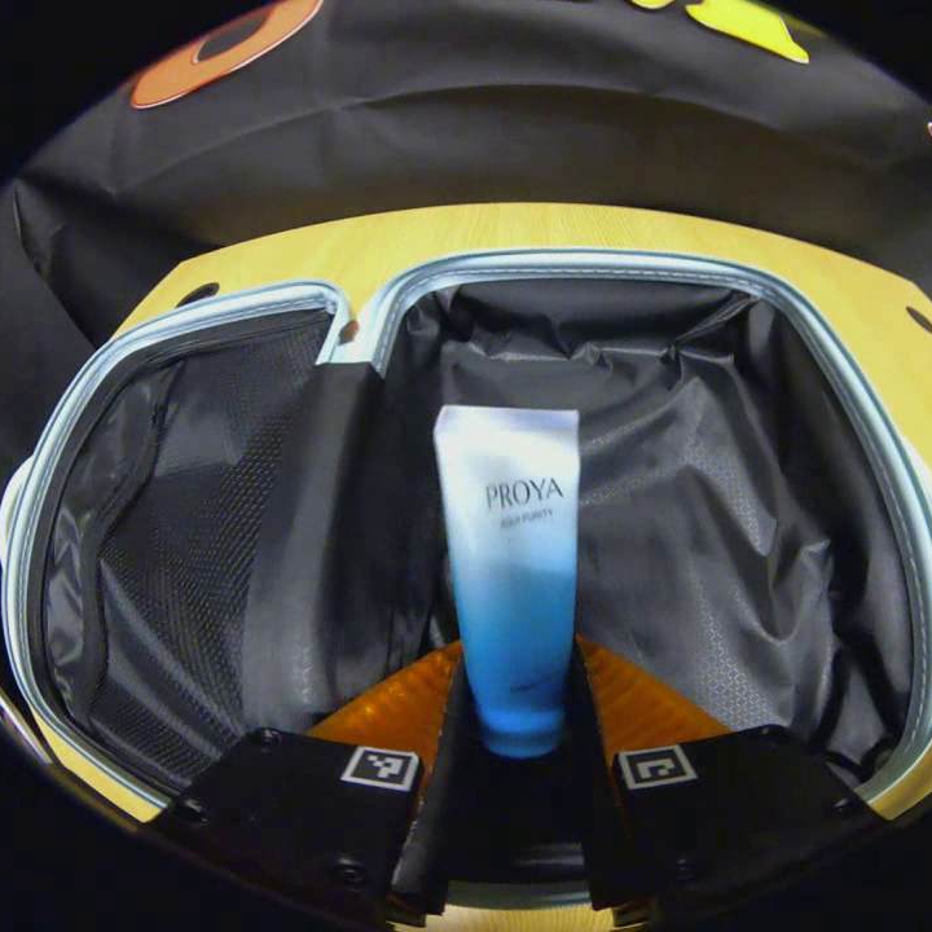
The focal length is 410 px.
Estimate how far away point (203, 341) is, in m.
0.176
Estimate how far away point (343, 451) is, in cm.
12.6
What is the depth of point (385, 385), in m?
0.152
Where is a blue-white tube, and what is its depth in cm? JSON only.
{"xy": [499, 515], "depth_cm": 8.4}
